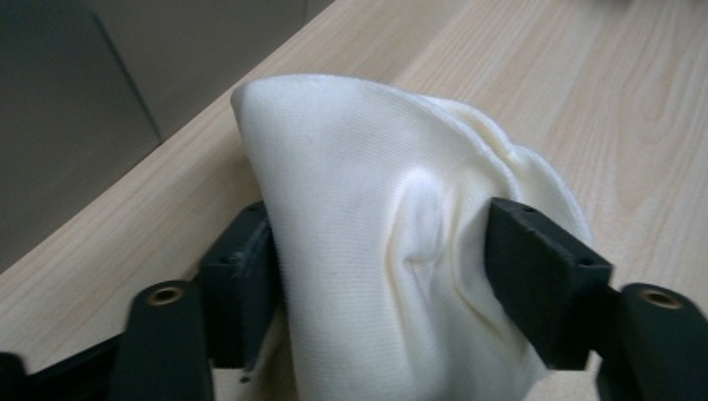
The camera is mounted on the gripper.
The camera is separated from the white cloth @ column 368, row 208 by 3.5 inches.
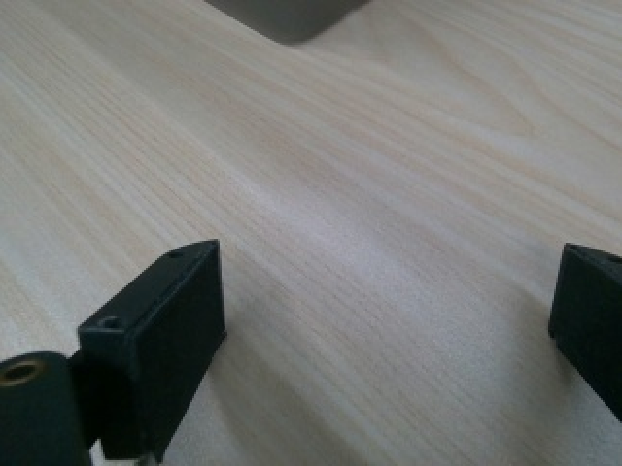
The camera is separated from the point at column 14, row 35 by 6.5 inches.
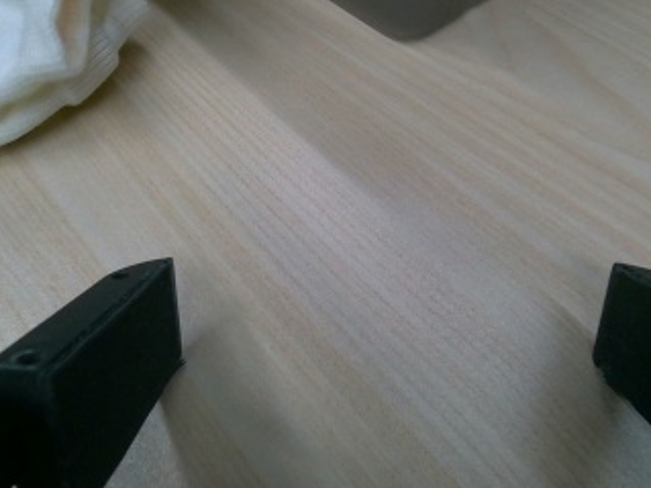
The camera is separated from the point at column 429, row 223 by 4.4 inches.
